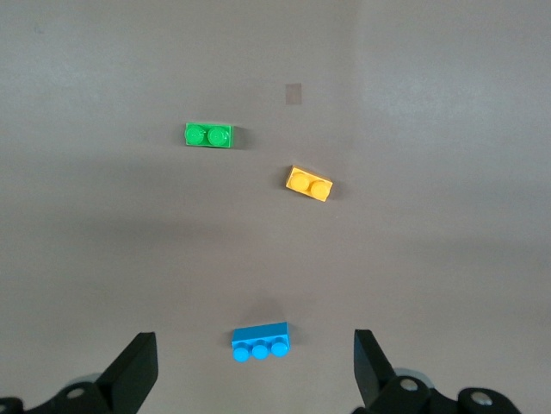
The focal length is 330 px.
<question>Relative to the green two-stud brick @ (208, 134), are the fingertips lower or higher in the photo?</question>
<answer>In the photo, the fingertips appear lower than the green two-stud brick @ (208, 134).</answer>
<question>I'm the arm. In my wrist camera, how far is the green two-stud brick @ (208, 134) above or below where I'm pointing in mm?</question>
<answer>Shift 140 mm up to line up.</answer>
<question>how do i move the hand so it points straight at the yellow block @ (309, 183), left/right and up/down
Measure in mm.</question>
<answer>Adjust 56 mm to the right and 73 mm up.</answer>
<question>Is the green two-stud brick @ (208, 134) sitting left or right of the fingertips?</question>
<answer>Pretty sure it's left.</answer>
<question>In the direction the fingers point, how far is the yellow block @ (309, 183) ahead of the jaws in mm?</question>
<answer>Around 333 mm forward.</answer>
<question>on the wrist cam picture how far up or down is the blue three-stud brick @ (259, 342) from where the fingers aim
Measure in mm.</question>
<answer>188 mm down relative to the gripper axis.</answer>
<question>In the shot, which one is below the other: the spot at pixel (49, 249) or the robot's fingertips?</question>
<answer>In the shot, the robot's fingertips are below the spot at pixel (49, 249).</answer>
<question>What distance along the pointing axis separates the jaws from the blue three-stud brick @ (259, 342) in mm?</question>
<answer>Roughly 369 mm ahead of the tips.</answer>
